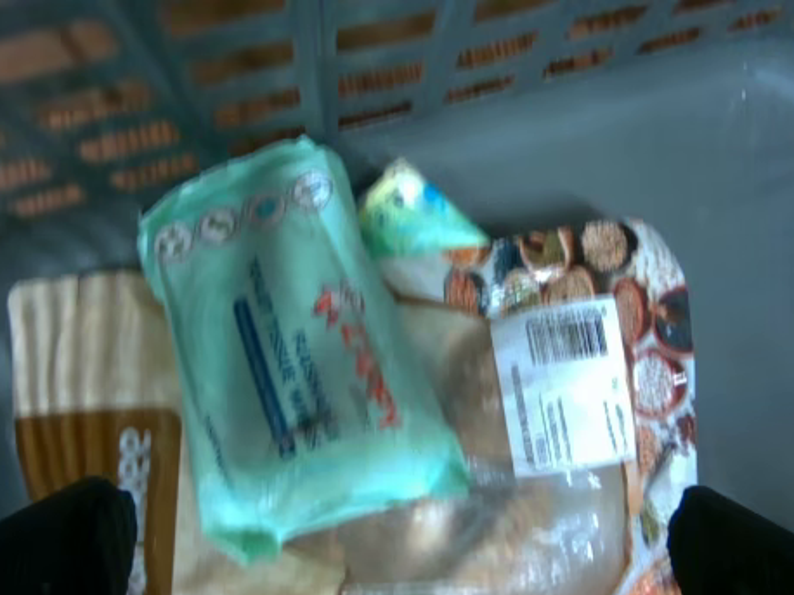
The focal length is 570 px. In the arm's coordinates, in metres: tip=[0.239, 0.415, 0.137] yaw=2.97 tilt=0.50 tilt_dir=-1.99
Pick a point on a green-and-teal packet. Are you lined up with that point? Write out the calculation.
Green-and-teal packet: at (321, 439)
Spot straight below the gripper: (366, 448)
Offset right in the image ~ -0.012 m
Offset up in the image ~ 0.002 m
Image right, in the arm's axes = (cos(yaw), sin(yaw)) = (cos(2.97), sin(2.97)) = (-0.985, 0.171)
Image up, in the arm's axes = (-sin(yaw), cos(yaw)) = (-0.171, -0.985)
Move = offset right * image right + offset up * image up = -0.012 * (-0.985, 0.171) + 0.002 * (-0.171, -0.985) = (0.011, -0.004) m
New position = tip + move = (0.239, 0.415) + (0.011, -0.004) = (0.250, 0.411) m
Distance to move = sqrt(0.011**2 + (-0.004)**2) = 0.012 m
Lined up (within 0.02 m)? 0.012 < 0.02, so yes
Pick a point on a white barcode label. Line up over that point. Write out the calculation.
White barcode label: at (557, 344)
Spot straight below the gripper: (366, 448)
Offset right in the image ~ 0.059 m
Offset up in the image ~ 0.028 m
Image right, in the arm's axes = (cos(yaw), sin(yaw)) = (cos(2.97), sin(2.97)) = (-0.985, 0.171)
Image up, in the arm's axes = (-sin(yaw), cos(yaw)) = (-0.171, -0.985)
Move = offset right * image right + offset up * image up = 0.059 * (-0.985, 0.171) + 0.028 * (-0.171, -0.985) = (-0.063, -0.017) m
New position = tip + move = (0.239, 0.415) + (-0.063, -0.017) = (0.176, 0.398) m
Distance to move = sqrt((-0.063)**2 + (-0.017)**2) = 0.065 m
Lined up before the move (within 0.02 m)? 0.065 >= 0.02, so no
